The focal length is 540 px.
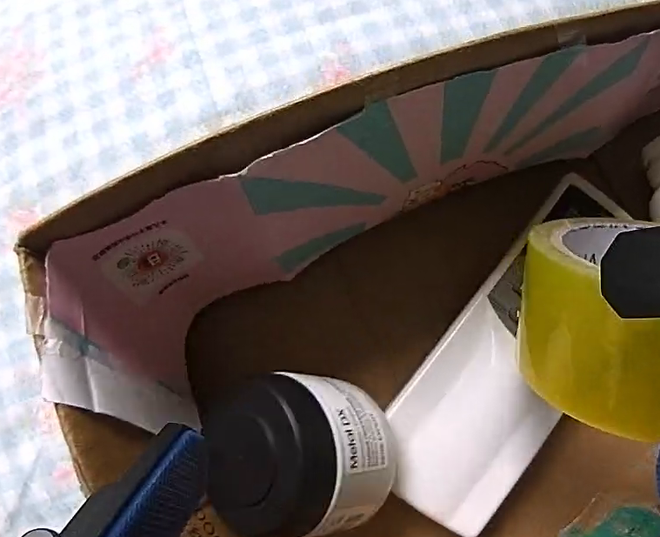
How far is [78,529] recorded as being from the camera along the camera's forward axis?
3.04 inches

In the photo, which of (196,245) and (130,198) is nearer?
(130,198)

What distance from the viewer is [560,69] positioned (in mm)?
157

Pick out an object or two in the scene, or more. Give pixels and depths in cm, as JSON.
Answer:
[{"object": "white remote", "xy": [477, 433], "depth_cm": 17.9}, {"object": "black-lidded jar", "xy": [295, 455], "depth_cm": 14.8}, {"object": "bed", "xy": [173, 7], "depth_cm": 25.6}]

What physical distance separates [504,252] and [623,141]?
3.57 inches

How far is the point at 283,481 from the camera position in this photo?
0.147m

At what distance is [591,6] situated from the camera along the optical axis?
0.252 m

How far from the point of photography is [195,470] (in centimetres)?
10.6

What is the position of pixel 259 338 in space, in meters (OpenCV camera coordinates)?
(-0.028, 0.027, 0.208)

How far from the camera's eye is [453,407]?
18.2 cm

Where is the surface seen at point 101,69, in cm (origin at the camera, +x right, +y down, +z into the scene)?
(-12.2, -10.1, 24.6)

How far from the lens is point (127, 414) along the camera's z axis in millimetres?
148

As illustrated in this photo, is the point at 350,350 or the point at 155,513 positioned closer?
the point at 155,513

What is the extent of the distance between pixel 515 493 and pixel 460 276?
0.296 ft

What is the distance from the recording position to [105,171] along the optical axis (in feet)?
0.750

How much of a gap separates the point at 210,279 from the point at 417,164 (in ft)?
0.275

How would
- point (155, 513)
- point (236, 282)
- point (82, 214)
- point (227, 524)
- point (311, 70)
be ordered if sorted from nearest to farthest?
point (155, 513), point (82, 214), point (227, 524), point (236, 282), point (311, 70)
